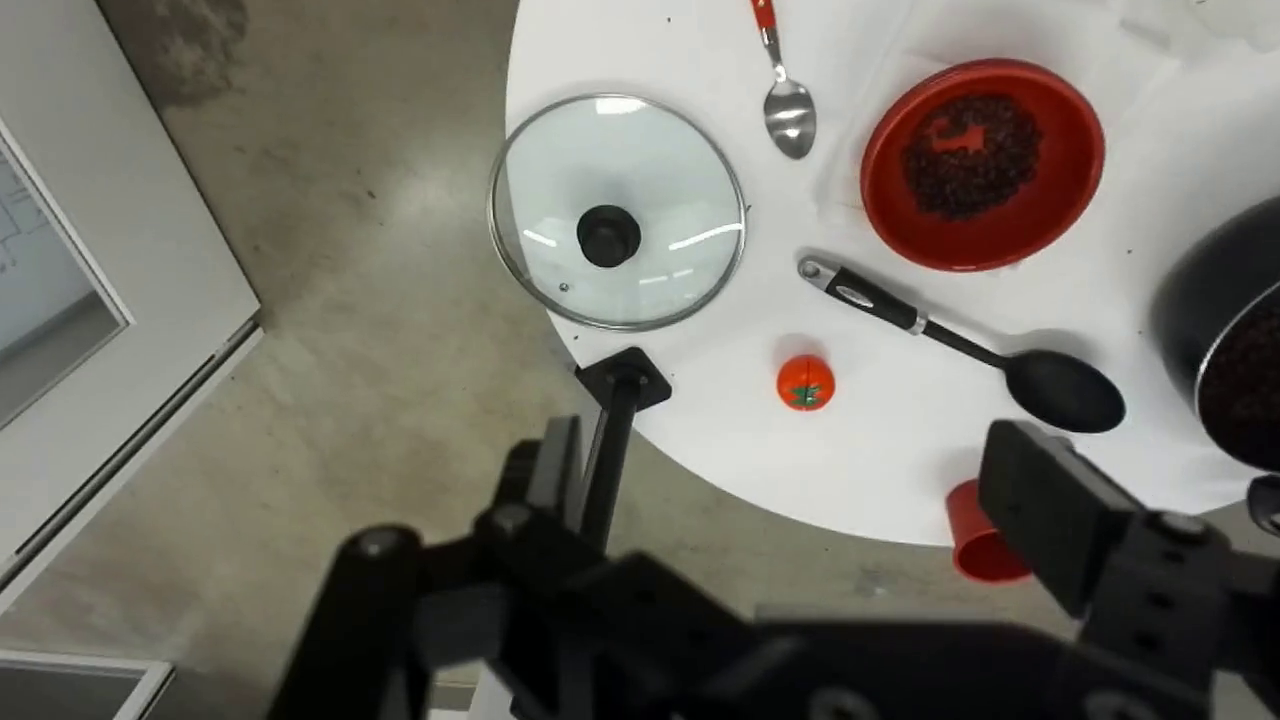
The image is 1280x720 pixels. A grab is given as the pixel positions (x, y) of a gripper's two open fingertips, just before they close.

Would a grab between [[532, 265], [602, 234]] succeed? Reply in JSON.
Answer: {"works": false, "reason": "finger_hits_object"}

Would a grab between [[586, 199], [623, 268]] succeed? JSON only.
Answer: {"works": true}

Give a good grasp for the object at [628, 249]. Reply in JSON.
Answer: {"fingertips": [[573, 222], [648, 242]]}

